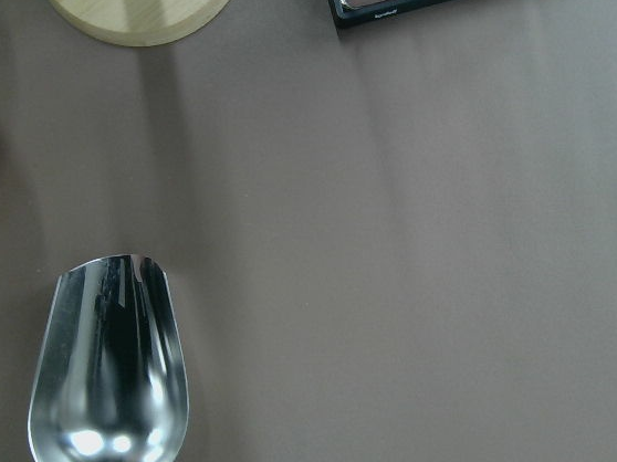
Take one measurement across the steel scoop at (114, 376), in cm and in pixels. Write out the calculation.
Real size ≈ 9.1 cm
Endpoints: (35, 376), (185, 376)
Apparent size = 185 - 35 = 150 px
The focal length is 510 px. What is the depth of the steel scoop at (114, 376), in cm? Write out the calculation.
Depth = focal length × real size / apparent size = 510 × 9.1 / 150 = 30.9 cm
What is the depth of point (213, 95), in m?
0.355
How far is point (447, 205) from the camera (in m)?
0.354
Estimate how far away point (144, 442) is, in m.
0.318
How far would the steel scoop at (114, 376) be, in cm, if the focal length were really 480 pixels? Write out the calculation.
Depth = focal length × real size / apparent size = 480 × 9.1 / 150 = 29.1 cm
